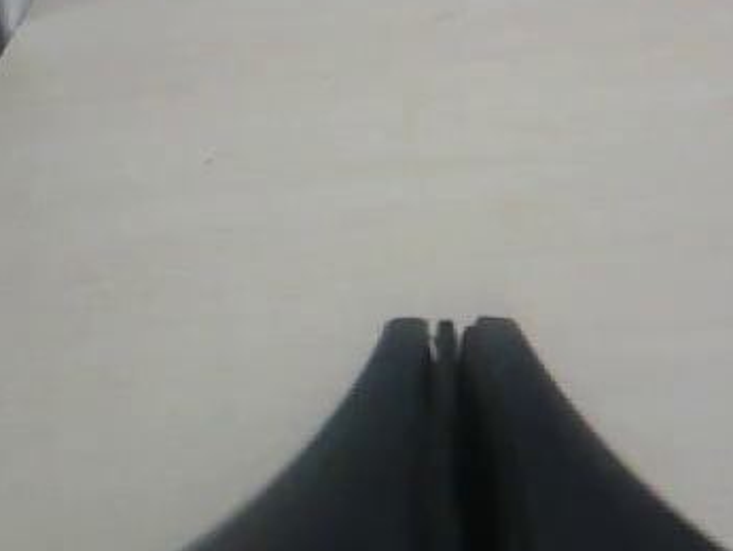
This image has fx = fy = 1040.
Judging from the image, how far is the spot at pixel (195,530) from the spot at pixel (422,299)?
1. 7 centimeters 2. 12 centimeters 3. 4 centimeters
2.
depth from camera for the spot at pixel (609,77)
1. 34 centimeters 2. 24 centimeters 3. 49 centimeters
3.
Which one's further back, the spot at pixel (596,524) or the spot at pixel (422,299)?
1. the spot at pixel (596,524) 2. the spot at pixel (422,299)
2.
